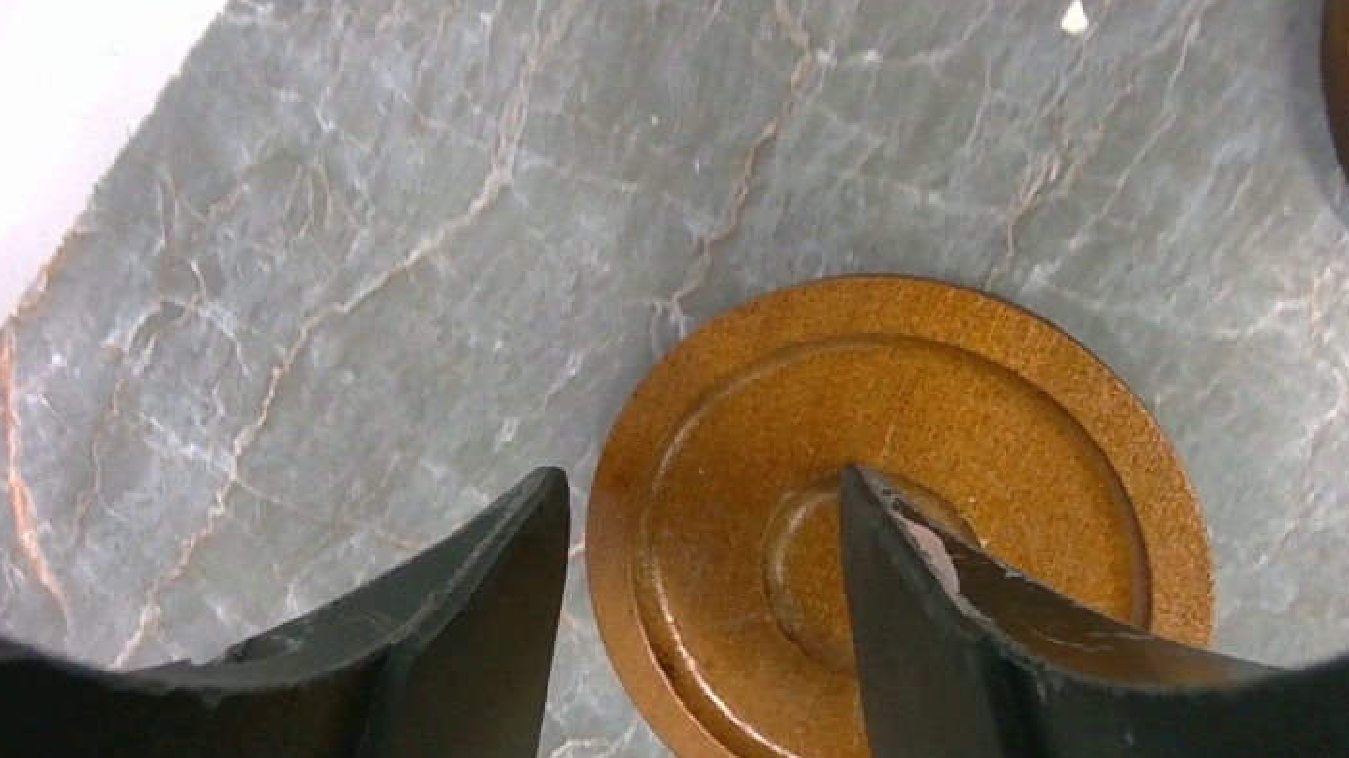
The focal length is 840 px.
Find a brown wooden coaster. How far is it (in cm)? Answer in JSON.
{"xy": [893, 374], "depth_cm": 14.3}
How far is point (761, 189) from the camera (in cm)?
15.1
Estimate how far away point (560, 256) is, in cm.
16.6
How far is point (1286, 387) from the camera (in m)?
0.132
